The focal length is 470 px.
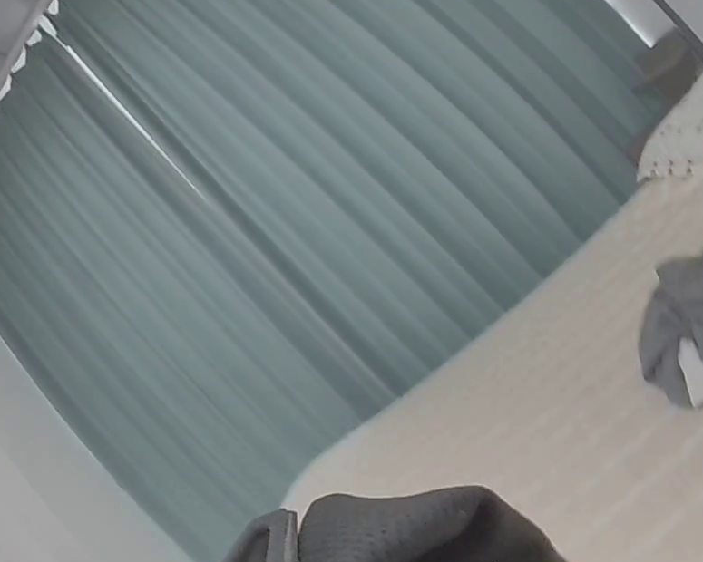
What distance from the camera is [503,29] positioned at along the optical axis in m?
1.608

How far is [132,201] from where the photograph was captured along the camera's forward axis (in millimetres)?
2051

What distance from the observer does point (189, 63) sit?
72.96 inches

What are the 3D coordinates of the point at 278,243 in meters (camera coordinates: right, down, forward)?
(-0.304, -0.158, 1.951)

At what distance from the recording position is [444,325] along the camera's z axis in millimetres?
1883

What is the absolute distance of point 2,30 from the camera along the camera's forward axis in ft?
5.937

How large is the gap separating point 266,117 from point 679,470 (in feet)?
5.876

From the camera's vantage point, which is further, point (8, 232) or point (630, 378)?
point (8, 232)

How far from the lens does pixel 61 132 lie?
2.058m

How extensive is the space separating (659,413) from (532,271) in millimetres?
1231

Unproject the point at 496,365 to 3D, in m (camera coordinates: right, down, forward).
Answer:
(0.382, 0.221, 1.209)

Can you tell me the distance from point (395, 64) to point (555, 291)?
103.0 cm

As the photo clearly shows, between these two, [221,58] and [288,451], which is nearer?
[221,58]

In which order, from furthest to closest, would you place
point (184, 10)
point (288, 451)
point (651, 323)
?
1. point (288, 451)
2. point (184, 10)
3. point (651, 323)

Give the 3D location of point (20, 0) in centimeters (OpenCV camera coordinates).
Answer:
(-162.5, -142.0, 176.7)

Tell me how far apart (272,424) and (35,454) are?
139.4cm

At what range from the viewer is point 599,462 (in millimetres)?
610

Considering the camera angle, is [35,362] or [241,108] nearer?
[241,108]

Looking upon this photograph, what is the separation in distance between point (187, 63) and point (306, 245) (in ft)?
3.156

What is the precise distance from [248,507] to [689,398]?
2.236 m

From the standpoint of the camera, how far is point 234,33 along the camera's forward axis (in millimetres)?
1788

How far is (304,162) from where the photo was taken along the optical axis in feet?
6.085

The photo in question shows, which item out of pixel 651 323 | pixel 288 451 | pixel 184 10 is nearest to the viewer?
pixel 651 323
